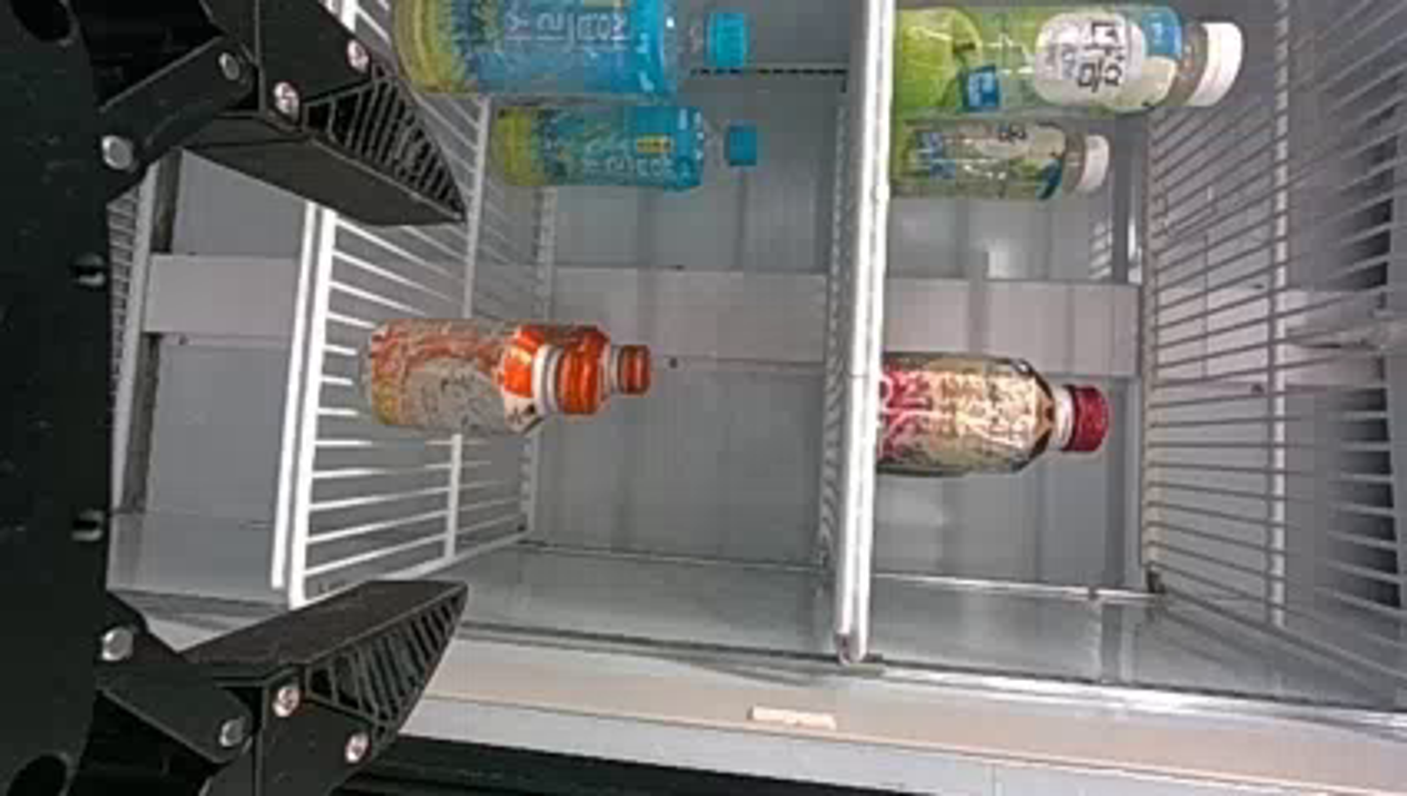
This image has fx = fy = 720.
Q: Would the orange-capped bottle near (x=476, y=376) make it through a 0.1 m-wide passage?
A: Yes.
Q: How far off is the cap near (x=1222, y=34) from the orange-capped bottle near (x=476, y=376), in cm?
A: Straight line: 42.5 cm.
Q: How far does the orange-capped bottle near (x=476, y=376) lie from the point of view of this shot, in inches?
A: It's about 15.6 in away.
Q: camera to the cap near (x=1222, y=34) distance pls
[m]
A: Close to 0.359 m.
